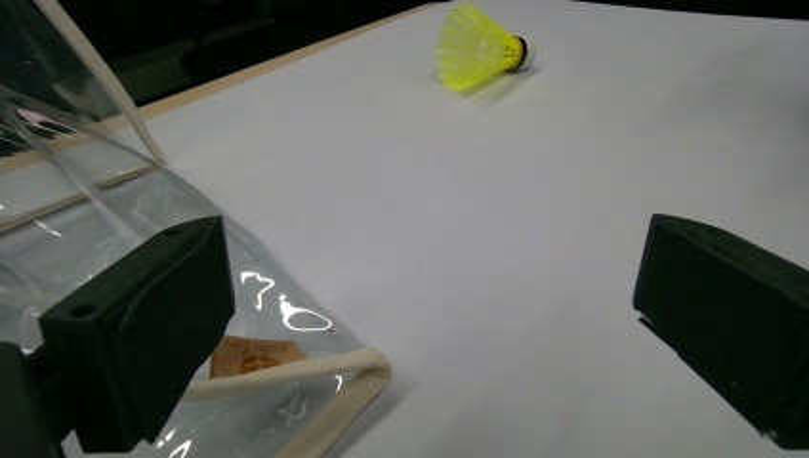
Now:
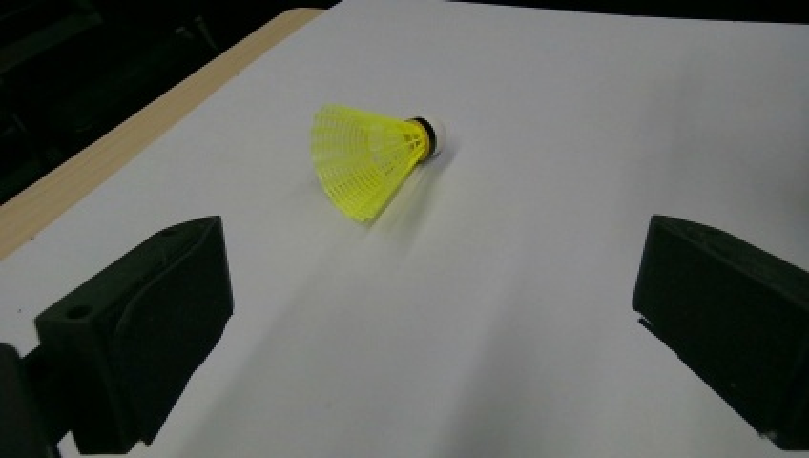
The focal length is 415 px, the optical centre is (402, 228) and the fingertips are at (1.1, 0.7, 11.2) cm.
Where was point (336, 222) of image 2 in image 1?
[441, 96]
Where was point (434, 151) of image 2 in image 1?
[522, 65]
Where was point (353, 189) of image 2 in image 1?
[459, 77]
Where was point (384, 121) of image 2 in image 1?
[495, 30]
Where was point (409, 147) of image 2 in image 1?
[506, 55]
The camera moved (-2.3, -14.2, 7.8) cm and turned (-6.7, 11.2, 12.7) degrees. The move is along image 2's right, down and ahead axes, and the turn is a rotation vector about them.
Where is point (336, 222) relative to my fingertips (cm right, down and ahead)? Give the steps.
Same point in image 1: (441, 96)
Lens distortion: small
Corrected for the turn = (441, 96) rotated by (6.7, -11.2, -12.7) degrees = (323, 43)
Disparity in y = 43 - 222 = -179 px
Pixels from centre = 43 - 228 = -185 px
Depth = (focal length × move down - pixels from centre × move ahead) / disparity = (415 × (-14.2) - (-185) × 7.8) / (-179) = (-5893 - (-1443)) / (-179) = -4450 / (-179) = 24.9 cm
Right of the camera = (x - centre x) × depth / focal length = (336 - 402) × 24.9 / 415 = -4.0 cm
Down from the camera = (y - centre y) × depth / focal length = (222 - 228) × 24.9 / 415 = -0.4 cm
From the fingertips = (right, down, depth) - fingertips = (-4.0, -0.4, 24.9) - (1.1, 0.7, 11.2) = (-5.1, -1.1, 13.7) cm
Between the fingers? no
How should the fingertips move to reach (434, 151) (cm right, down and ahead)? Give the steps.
Same point in image 1: (522, 65)
Lens distortion: small
Corrected for the turn = (522, 65) rotated by (6.7, -11.2, -12.7) degrees = (398, -3)
Disparity in y = -3 - 151 = -154 px
Pixels from centre = -3 - 228 = -231 px
Depth = (focal length × move down - pixels from centre × move ahead) / disparity = (415 × (-14.2) - (-231) × 7.8) / (-154) = (-5893 - (-1801.8)) / (-154) = -4091.2 / (-154) = 26.6 cm
Right of the camera = (x - centre x) × depth / focal length = (434 - 402) × 26.6 / 415 = 2.1 cm
Down from the camera = (y - centre y) × depth / focal length = (151 - 228) × 26.6 / 415 = -4.9 cm
From the fingertips = (right, down, depth) - fingertips = (2.1, -4.9, 26.6) - (1.1, 0.7, 11.2) = (1.0, -5.6, 15.4) cm
Between the fingers? no
